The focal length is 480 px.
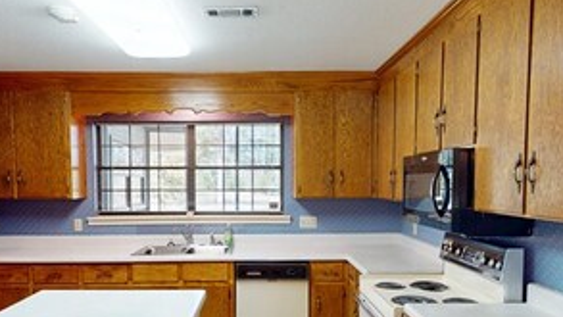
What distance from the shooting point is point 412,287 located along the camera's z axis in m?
2.62

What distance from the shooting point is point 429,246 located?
3.43 meters

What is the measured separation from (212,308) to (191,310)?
1.68 meters

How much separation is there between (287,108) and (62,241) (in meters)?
2.20

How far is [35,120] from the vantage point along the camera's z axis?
12.1 ft

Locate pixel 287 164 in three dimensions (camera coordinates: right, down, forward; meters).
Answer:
(0.04, 0.07, 4.19)

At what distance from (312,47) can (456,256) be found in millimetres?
1535

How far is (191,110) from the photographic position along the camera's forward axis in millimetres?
3859

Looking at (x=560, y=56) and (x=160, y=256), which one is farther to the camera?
(x=160, y=256)

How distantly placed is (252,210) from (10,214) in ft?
6.77

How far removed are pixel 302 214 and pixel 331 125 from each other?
0.81m

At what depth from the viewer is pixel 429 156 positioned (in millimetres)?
2529

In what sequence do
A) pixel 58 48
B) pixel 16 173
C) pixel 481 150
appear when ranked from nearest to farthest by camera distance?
1. pixel 481 150
2. pixel 58 48
3. pixel 16 173

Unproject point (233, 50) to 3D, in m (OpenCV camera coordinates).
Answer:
(-0.32, -0.67, 3.14)

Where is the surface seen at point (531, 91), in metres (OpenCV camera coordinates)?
(0.86, -0.22, 1.73)

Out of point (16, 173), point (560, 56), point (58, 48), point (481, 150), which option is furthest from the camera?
point (16, 173)

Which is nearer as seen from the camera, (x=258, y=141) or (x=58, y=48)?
(x=58, y=48)

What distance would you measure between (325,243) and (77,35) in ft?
8.05

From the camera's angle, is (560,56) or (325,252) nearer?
(560,56)

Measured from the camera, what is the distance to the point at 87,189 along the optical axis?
4.02 metres

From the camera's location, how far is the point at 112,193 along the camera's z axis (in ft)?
13.6

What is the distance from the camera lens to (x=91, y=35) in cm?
278

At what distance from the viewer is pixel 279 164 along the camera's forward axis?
422cm
